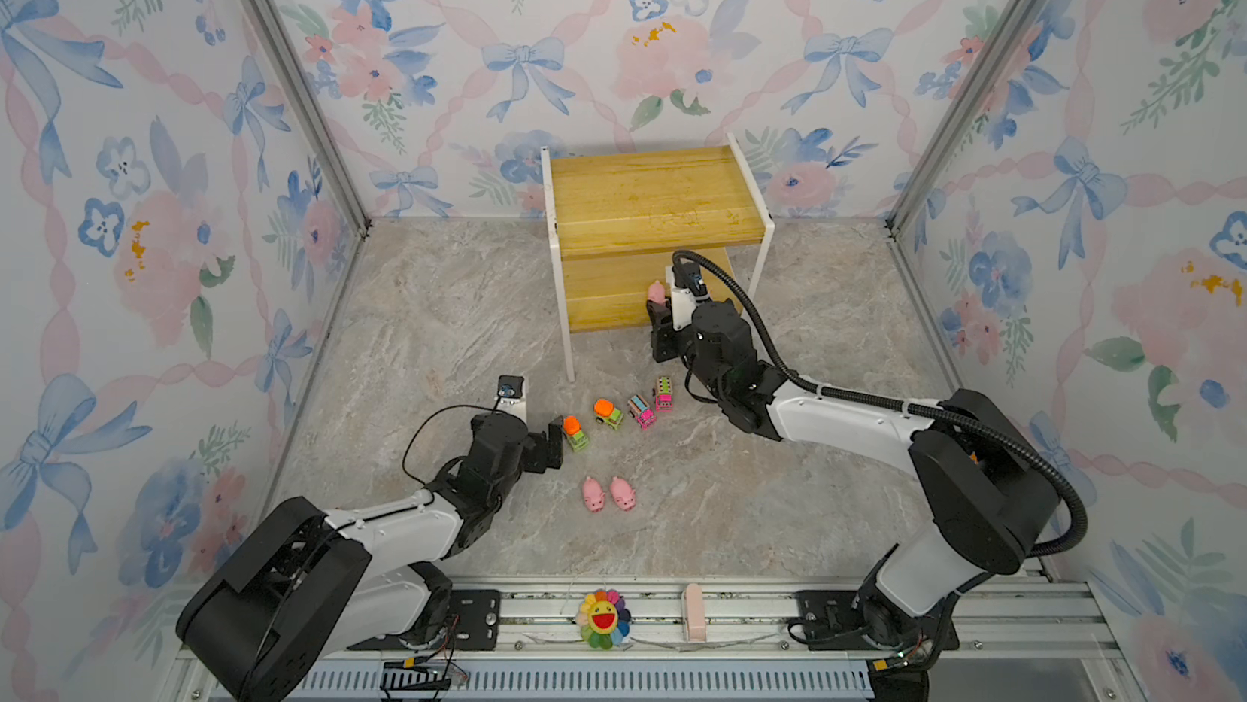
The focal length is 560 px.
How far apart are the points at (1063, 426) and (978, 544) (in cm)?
50.8
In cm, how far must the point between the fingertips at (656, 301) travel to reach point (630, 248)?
16.9
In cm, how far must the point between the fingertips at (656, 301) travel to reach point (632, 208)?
17.2
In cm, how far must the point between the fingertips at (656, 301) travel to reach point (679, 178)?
19.3
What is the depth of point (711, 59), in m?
0.976
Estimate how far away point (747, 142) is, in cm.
110.6
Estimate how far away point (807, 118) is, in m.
1.058
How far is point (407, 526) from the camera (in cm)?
55.2
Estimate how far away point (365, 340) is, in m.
1.039
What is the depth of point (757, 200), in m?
0.757
